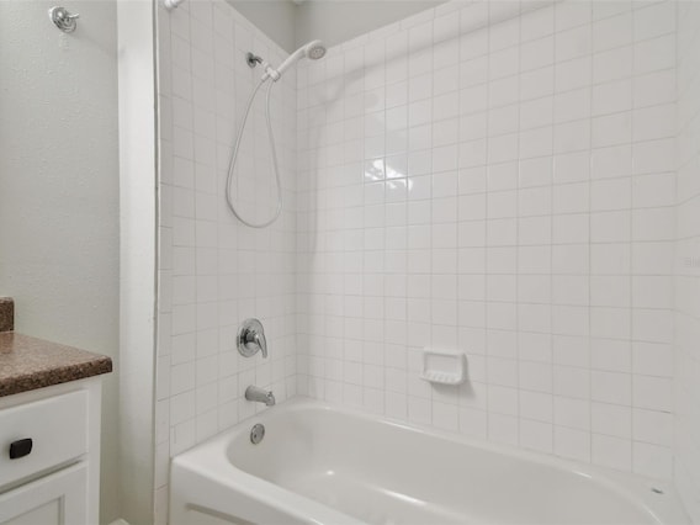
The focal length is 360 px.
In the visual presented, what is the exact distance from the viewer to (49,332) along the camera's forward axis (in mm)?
1107

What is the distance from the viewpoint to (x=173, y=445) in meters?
1.21

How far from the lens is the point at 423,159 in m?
1.53

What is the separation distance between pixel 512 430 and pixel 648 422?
0.41 meters

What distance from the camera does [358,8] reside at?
5.62 ft

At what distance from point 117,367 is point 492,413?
1397 millimetres

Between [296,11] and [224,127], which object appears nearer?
[224,127]

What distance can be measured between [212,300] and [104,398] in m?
0.49

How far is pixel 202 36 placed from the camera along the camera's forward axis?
4.38ft

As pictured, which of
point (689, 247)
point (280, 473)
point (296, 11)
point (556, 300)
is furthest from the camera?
point (296, 11)

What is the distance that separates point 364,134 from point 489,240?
29.0 inches

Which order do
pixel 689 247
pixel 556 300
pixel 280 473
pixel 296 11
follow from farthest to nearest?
1. pixel 296 11
2. pixel 280 473
3. pixel 556 300
4. pixel 689 247

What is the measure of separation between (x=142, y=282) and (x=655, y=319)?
65.9 inches

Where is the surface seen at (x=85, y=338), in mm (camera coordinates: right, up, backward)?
(-897, -257, -1192)

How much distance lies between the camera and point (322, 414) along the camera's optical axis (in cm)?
169

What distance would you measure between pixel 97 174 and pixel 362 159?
1.05 metres

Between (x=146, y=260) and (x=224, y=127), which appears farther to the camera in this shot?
(x=224, y=127)

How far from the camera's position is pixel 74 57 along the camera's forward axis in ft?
3.79

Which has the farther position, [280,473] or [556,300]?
[280,473]

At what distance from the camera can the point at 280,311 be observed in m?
1.73

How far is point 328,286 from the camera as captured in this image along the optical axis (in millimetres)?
1767

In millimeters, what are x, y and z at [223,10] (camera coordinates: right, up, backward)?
(-508, 1009, -1432)

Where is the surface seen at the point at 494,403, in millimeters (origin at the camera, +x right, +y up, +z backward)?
(548, -537, -1401)
